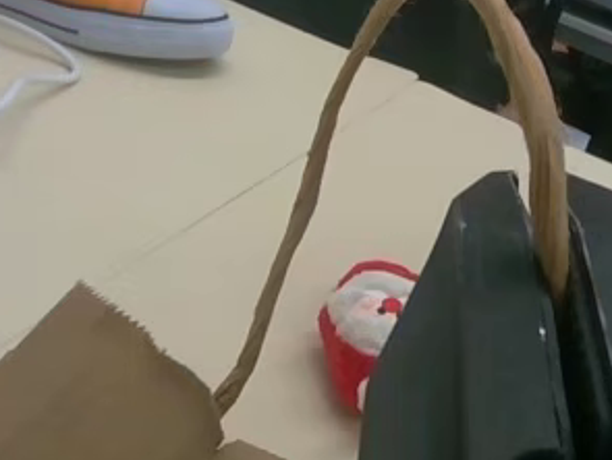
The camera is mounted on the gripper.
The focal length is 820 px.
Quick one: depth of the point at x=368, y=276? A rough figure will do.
15in
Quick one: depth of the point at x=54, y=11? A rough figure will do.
24in
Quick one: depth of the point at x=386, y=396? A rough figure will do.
3in
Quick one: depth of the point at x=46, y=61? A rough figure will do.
23in
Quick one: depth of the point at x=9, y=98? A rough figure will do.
19in
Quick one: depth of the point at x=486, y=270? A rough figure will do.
3in
